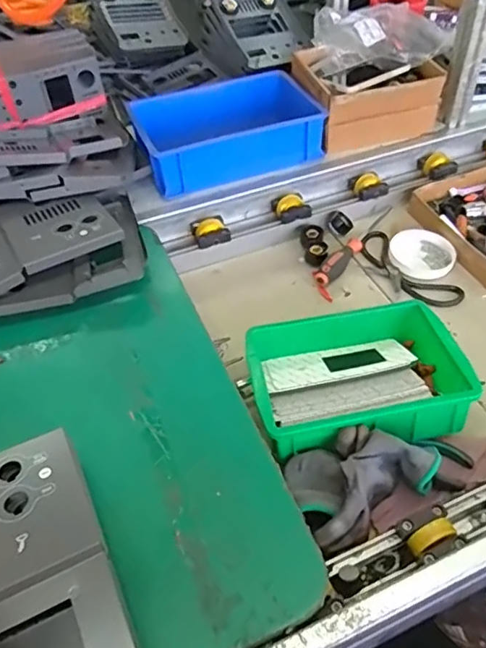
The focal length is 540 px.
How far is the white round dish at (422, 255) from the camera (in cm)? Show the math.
Opposite edges: (387, 255), (456, 255)
Real span: about 11.0 cm
Span in the image = 456 - 387 = 69 px
Depth = focal length * real span / span in the image = 540 * 11.0 / 69 = 86.1 cm
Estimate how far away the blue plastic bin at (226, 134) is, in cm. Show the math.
Opposite edges: (147, 156), (325, 110)
Real span: about 31.8 cm
Span in the image = sqrt((325 - 147)^2 + (156 - 110)^2) = 184 px
Depth = focal length * real span / span in the image = 540 * 31.8 / 184 = 93.3 cm
